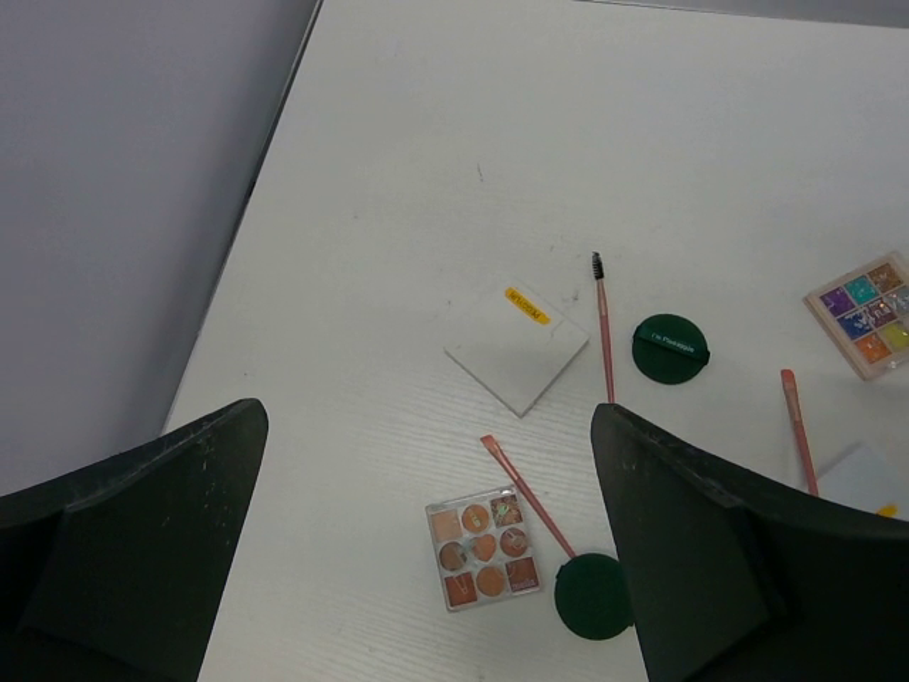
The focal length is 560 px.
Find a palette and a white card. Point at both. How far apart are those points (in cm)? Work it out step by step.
Palette: pixel (480, 539), depth ≈ 37.1 cm
White card: pixel (513, 341), depth ≈ 40.3 cm
Difference in the image plane ≈ 13.5 cm
Depth difference = 40.3 − 37.1 = 3.2 cm
Total distance = √(difference in the image plane² + depth difference²) = √(13.5² + 3.2²) = 13.9 cm
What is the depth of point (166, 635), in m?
0.099
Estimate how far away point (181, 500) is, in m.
0.103
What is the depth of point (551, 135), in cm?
46.1
